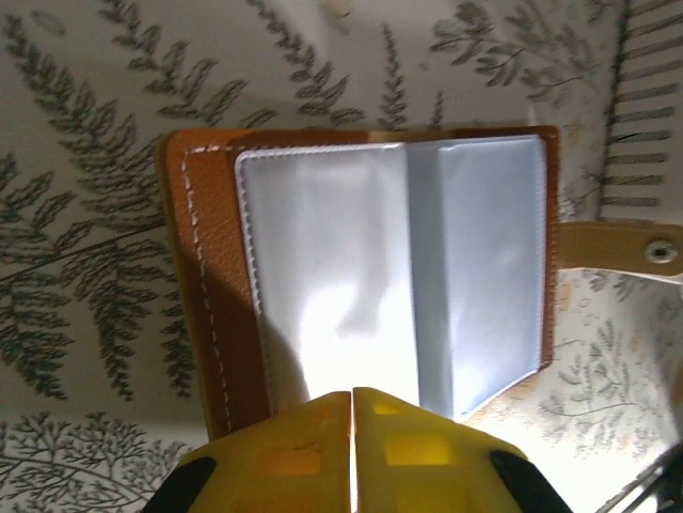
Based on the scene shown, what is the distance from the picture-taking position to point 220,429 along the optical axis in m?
0.091

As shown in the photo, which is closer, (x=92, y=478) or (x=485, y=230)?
(x=92, y=478)

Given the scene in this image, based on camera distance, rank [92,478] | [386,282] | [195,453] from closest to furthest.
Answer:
[195,453] < [92,478] < [386,282]

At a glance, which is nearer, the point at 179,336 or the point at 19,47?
the point at 19,47

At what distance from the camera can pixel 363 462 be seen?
2.44 inches

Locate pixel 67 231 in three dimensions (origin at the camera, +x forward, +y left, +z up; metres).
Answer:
(0.083, 0.056, 0.005)

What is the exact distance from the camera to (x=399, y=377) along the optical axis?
128 mm

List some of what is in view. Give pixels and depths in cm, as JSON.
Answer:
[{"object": "card holder", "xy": [384, 289], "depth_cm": 12.0}, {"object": "table", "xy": [86, 267], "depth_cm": 8.5}]

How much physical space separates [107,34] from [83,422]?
0.265 ft

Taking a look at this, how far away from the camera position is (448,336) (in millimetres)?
132

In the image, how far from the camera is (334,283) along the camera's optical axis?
0.109m

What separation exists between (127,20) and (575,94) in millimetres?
177

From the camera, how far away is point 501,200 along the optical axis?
0.140 m

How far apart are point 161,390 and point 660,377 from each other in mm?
326

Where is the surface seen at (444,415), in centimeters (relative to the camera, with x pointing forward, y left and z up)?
(13.7, -3.3, -5.2)

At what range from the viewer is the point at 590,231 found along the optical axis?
0.176m

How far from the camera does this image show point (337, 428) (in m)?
0.072

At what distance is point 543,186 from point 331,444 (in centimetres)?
12.9
